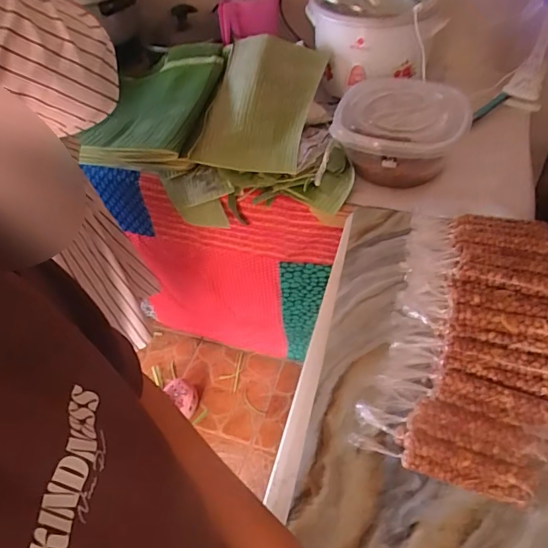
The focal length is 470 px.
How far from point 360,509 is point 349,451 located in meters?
0.067

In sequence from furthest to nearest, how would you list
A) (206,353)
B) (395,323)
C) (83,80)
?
(206,353), (395,323), (83,80)

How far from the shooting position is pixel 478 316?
56.6cm

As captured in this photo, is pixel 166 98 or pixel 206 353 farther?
pixel 206 353

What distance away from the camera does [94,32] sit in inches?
22.95

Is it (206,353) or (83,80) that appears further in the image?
(206,353)

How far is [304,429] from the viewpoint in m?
0.617

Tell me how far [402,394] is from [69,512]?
48.3 cm

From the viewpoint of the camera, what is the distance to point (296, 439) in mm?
608

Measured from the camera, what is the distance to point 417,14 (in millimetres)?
988

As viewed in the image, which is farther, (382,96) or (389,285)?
(382,96)

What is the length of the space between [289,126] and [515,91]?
1.766 ft

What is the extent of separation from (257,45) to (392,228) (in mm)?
543

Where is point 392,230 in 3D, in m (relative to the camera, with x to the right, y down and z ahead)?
(0.210, -0.076, 0.828)

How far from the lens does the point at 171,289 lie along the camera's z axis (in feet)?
4.486

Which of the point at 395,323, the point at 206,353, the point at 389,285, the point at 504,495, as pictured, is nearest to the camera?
the point at 504,495

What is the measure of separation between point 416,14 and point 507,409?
32.76 inches

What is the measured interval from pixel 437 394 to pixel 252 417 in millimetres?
911

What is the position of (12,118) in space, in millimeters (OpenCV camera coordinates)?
(-310, -184, 557)

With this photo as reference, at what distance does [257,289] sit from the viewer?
123.3cm

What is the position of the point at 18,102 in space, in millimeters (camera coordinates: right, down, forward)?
(-299, -200, 550)

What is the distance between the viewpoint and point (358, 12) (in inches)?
37.63

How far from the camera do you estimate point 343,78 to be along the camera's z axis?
113.9 centimetres
